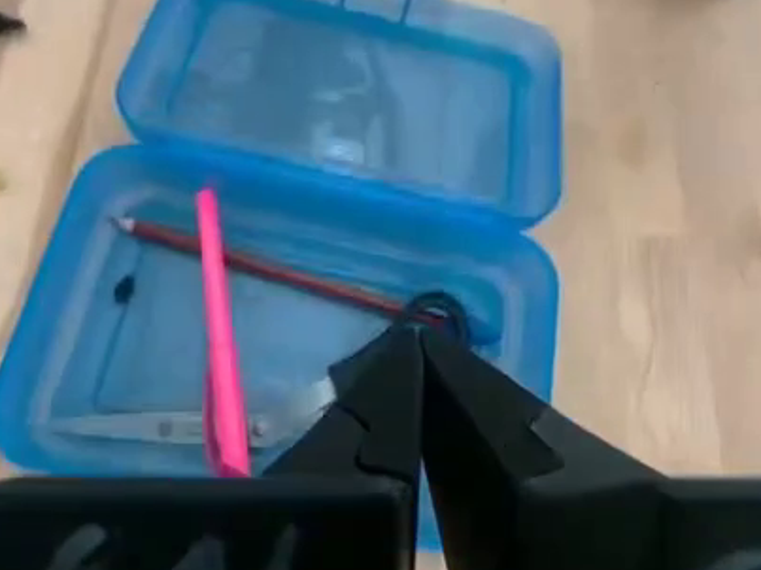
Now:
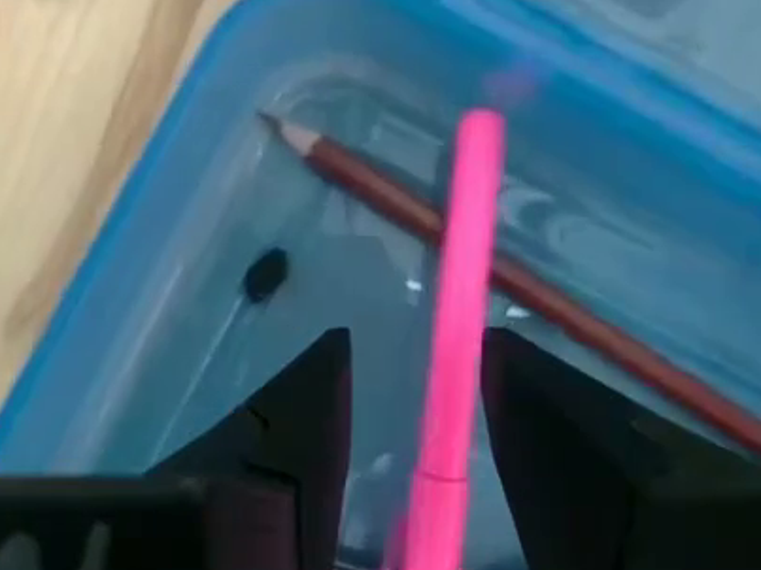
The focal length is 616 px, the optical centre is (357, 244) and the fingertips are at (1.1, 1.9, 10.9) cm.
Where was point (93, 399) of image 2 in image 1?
[49, 363]
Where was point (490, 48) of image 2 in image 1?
[196, 163]
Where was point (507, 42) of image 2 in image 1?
[204, 161]
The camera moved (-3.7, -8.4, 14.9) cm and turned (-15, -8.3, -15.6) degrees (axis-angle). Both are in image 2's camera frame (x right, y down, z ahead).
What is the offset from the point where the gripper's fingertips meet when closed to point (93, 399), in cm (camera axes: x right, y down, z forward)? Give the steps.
Same point in image 1: (49, 363)
Lens distortion: small
Corrected for the turn = (49, 363) rotated by (15, 8.3, 15.6) degrees = (155, 129)
Shift in y = 129 - 399 = -270 px
Pixels from centre = 129 - 244 = -115 px
Depth = (focal length * move down - pixels from centre * move ahead) / shift = (616 * (-8.4) - (-115) * 14.9) / (-270) = (-5174.4 - (-1713.5)) / (-270) = -3460.9 / (-270) = 12.8 cm
Right of the camera = (x - centre x) * depth / focal length = (93 - 357) * 12.8 / 616 = -5.5 cm
Down from the camera = (y - centre y) * depth / focal length = (399 - 244) * 12.8 / 616 = 3.2 cm
From the fingertips = (right, down, depth) - fingertips = (-5.5, 3.2, 12.8) - (1.1, 1.9, 10.9) = (-6.6, 1.3, 1.9) cm
If I closed now, would that point be between the fingertips? no
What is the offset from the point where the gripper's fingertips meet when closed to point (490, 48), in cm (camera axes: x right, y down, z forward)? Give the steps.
Same point in image 1: (196, 163)
Lens distortion: small
Corrected for the turn = (196, 163) rotated by (15, 8.3, 15.6) degrees = (331, -37)
Shift in x = 331 - 490 = -159 px
Pixels from centre = 331 - 357 = -26 px
Depth = (focal length * move right - pixels from centre * move ahead) / shift = (616 * (-3.7) - (-26) * 14.9) / (-159) = (-2279.2 - (-387.4)) / (-159) = -1891.8 / (-159) = 11.9 cm
Right of the camera = (x - centre x) * depth / focal length = (490 - 357) * 11.9 / 616 = 2.6 cm
Down from the camera = (y - centre y) * depth / focal length = (48 - 244) * 11.9 / 616 = -3.8 cm
From the fingertips = (right, down, depth) - fingertips = (2.6, -3.8, 11.9) - (1.1, 1.9, 10.9) = (1.5, -5.7, 1.0) cm
If I closed now, would that point be between the fingertips? no
